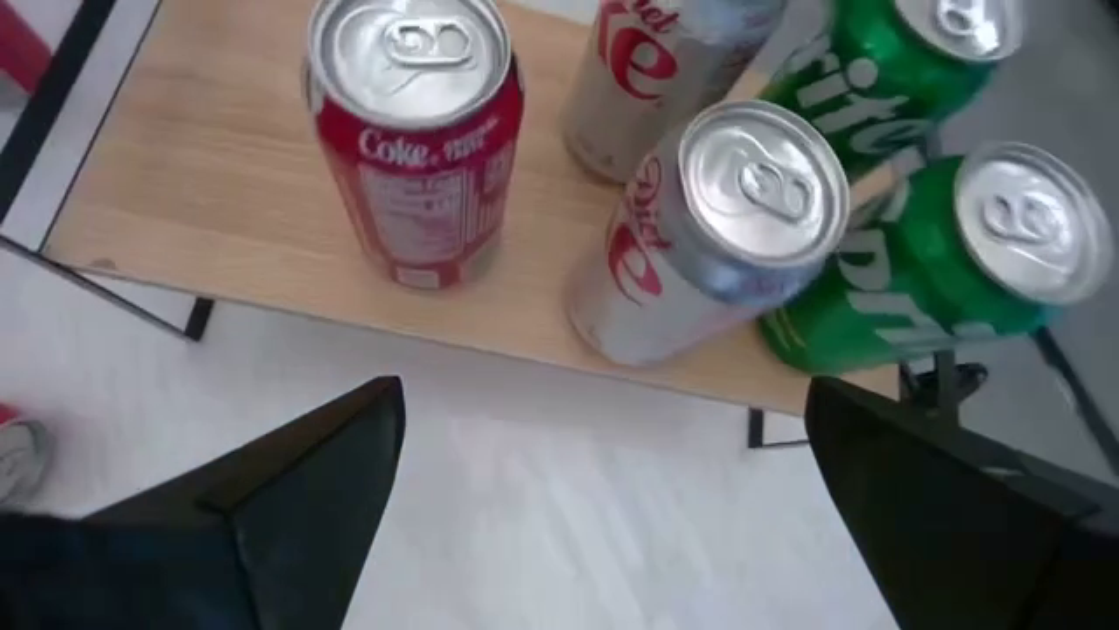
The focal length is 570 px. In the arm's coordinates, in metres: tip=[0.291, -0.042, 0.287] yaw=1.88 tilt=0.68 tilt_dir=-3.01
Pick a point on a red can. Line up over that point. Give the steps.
Red can: at (413, 88)
Where the gripper would land: (515, 471)
Gap right in the picture ≈ -0.047 m
Gap up in the picture ≈ 0.087 m
Picture right, in the arm's axes = (cos(yaw), sin(yaw)) = (cos(1.88), sin(1.88)) = (-0.304, 0.953)
Picture up, in the arm's axes = (-sin(yaw), cos(yaw)) = (-0.953, -0.304)
Move = gap right * picture right + gap up * picture up = -0.047 * (-0.304, 0.953) + 0.087 * (-0.953, -0.304) = (-0.069, -0.071) m
New position = tip + move = (0.291, -0.042) + (-0.069, -0.071) = (0.222, -0.113) m
Length of the move = sqrt((-0.069)^2 + (-0.071)^2) = 0.099 m
Lined up already (within 0.02 m)? 0.099 >= 0.02, so no
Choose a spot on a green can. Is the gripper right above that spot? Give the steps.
Green can: at (976, 247)
Where the gripper would land: (515, 471)
Gap right in the picture ≈ 0.123 m
Gap up in the picture ≈ 0.056 m
Picture right, in the arm's axes = (cos(yaw), sin(yaw)) = (cos(1.88), sin(1.88)) = (-0.304, 0.953)
Picture up, in the arm's axes = (-sin(yaw), cos(yaw)) = (-0.953, -0.304)
Move = gap right * picture right + gap up * picture up = 0.123 * (-0.304, 0.953) + 0.056 * (-0.953, -0.304) = (-0.091, 0.100) m
New position = tip + move = (0.291, -0.042) + (-0.091, 0.100) = (0.200, 0.058) m
Length of the move = sqrt((-0.091)^2 + 0.100^2) = 0.135 m
Lined up (within 0.02 m)? 0.135 >= 0.02, so no
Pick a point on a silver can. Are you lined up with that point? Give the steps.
Silver can: at (728, 224)
Where the gripper would land: (515, 471)
Gap right in the picture ≈ 0.041 m
Gap up in the picture ≈ 0.056 m
Picture right, in the arm's axes = (cos(yaw), sin(yaw)) = (cos(1.88), sin(1.88)) = (-0.304, 0.953)
Picture up, in the arm's axes = (-sin(yaw), cos(yaw)) = (-0.953, -0.304)
Move = gap right * picture right + gap up * picture up = 0.041 * (-0.304, 0.953) + 0.056 * (-0.953, -0.304) = (-0.066, 0.022) m
New position = tip + move = (0.291, -0.042) + (-0.066, 0.022) = (0.225, -0.020) m
Length of the move = sqrt((-0.066)^2 + 0.022^2) = 0.070 m
Lined up (within 0.02 m)? 0.070 >= 0.02, so no
